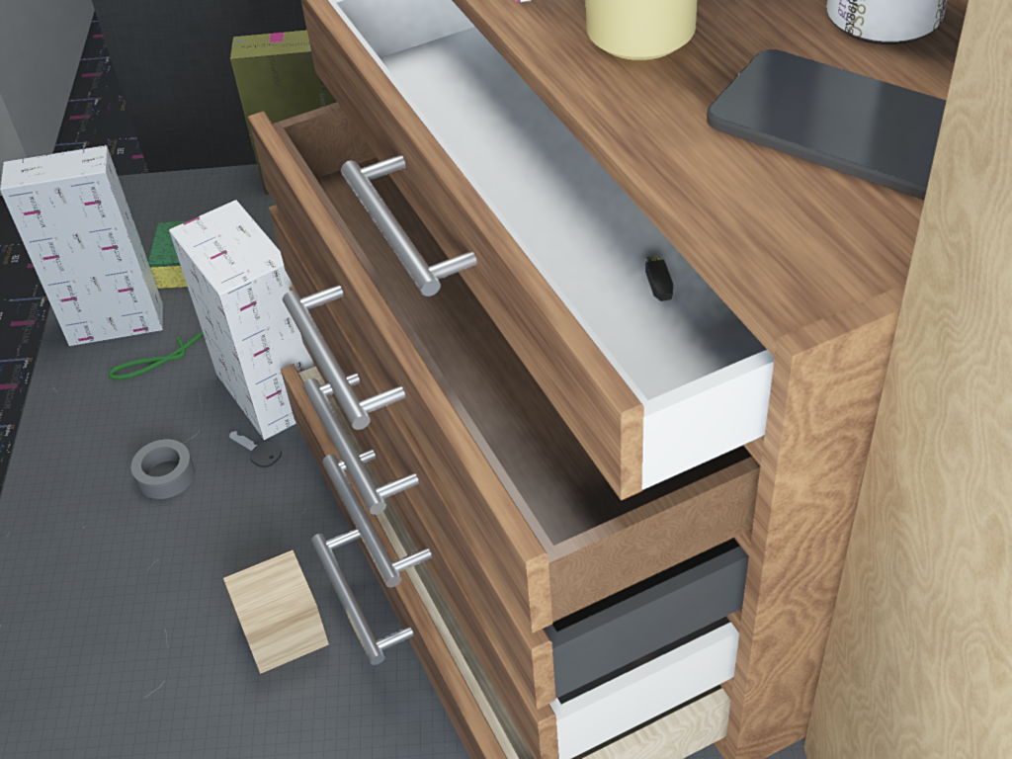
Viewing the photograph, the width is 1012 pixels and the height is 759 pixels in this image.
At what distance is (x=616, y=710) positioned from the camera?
797mm

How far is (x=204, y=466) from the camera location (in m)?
1.11

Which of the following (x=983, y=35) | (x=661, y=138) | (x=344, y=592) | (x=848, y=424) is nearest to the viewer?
(x=983, y=35)

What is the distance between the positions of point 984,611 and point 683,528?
0.19 meters

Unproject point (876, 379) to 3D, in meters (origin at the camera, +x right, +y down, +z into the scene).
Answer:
(0.179, 0.000, 0.638)

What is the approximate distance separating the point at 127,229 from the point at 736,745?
0.66m

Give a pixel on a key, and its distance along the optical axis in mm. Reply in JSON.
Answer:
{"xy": [259, 451], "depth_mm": 1114}

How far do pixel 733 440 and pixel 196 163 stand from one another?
1.18 meters

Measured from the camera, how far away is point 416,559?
875mm

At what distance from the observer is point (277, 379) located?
1.09 meters

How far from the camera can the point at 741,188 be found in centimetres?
67.3

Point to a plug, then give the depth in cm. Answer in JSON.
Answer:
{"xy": [659, 278], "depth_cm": 73.1}

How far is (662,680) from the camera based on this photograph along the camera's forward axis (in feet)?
2.62

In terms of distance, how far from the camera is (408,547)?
3.352ft

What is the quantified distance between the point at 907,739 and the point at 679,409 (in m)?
0.20

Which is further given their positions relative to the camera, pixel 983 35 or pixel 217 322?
pixel 217 322

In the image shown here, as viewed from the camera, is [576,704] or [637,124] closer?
[637,124]

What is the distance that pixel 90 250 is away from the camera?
114.3 cm

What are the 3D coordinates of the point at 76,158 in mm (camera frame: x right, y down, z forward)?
(-359, -185, 1102)
